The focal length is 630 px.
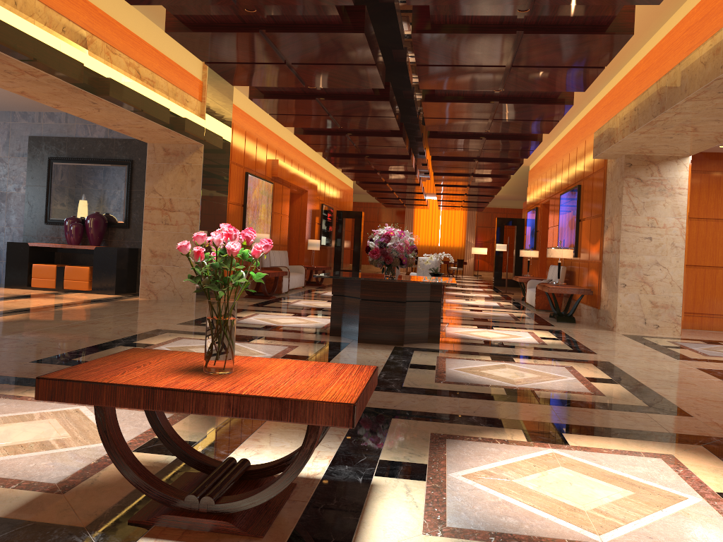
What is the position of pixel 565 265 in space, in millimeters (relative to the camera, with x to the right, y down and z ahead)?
(4461, 417, 13700)

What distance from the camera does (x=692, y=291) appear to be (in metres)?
10.5

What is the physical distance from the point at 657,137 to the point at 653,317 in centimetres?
291

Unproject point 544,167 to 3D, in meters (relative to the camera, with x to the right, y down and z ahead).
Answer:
(5.14, -2.20, 17.55)

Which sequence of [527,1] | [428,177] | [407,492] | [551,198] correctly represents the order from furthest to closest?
[428,177] > [551,198] > [527,1] > [407,492]

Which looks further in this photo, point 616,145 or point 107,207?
point 107,207

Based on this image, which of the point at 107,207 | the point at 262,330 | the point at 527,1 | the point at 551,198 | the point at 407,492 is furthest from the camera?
the point at 551,198

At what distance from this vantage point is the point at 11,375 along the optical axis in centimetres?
458

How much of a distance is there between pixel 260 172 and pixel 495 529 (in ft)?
41.4

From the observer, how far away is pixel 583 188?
12235 millimetres

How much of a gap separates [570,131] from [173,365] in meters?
13.0

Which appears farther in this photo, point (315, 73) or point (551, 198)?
point (551, 198)

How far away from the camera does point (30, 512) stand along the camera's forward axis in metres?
2.35

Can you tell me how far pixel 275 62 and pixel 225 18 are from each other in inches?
46.8

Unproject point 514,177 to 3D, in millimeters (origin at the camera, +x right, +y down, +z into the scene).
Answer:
(5926, -2657, 24255)

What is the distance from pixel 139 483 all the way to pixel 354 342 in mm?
4811

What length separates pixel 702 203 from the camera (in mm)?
10522

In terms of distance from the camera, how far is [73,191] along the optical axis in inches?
483

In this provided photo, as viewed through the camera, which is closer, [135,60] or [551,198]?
[135,60]

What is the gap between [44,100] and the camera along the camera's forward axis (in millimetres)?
7924

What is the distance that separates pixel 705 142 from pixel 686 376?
12.7ft

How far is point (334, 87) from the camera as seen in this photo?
905cm

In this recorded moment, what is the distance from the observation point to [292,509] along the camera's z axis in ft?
8.22
